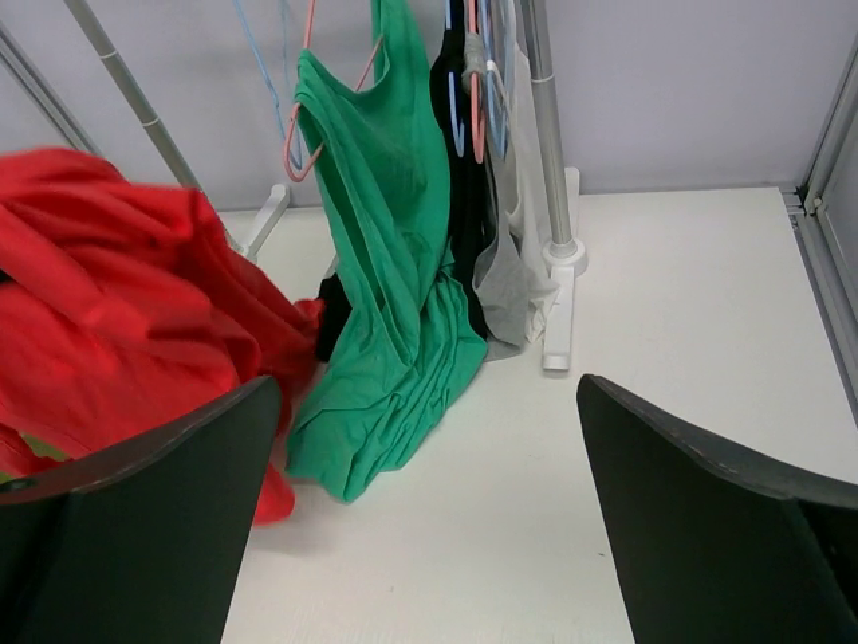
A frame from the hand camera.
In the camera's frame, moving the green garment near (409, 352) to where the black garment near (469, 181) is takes 57 millimetres right, 154 millimetres up and 104 millimetres back.
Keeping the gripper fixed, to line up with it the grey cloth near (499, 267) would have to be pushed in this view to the left.
